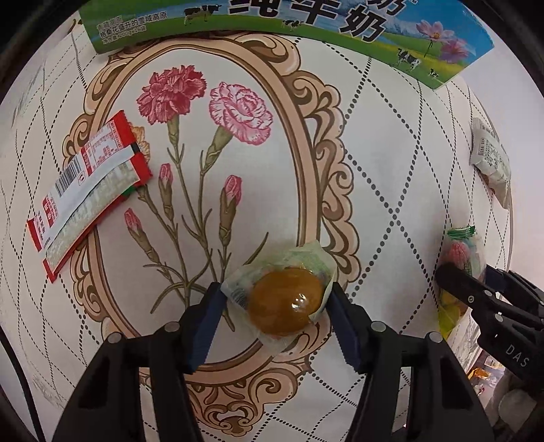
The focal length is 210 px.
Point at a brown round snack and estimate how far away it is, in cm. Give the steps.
Location: (282, 300)
Edge pixels: (256, 282), (308, 316)
Size in pixels = sqrt((308 - 256)^2 + (316 - 282)^2) = 62 px
Actual size: about 3.0 cm
Depth = focal length * actual size / size in pixels = 210 * 3.0 / 62 = 10.2 cm
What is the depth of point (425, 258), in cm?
12.3
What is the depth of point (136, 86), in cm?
9.6
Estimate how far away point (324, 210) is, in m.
0.12
